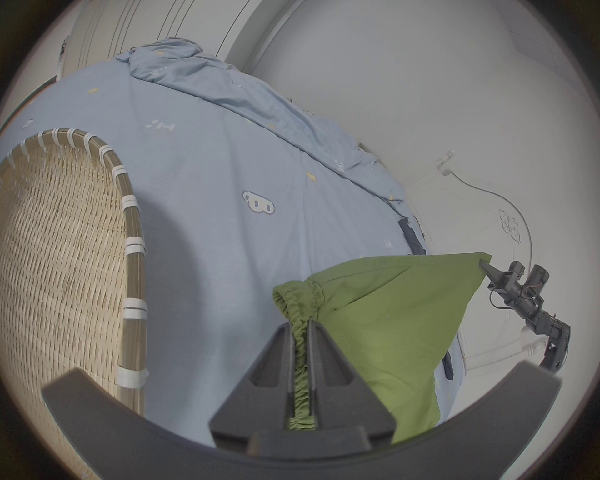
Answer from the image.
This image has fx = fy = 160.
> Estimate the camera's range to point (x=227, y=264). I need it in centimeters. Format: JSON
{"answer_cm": 15.8}
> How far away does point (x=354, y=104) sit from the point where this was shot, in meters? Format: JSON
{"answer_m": 1.087}
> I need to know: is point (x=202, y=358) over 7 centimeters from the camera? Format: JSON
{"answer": true}
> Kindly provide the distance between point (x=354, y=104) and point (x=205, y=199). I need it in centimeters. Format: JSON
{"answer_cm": 154.5}
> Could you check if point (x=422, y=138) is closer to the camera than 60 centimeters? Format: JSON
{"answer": false}
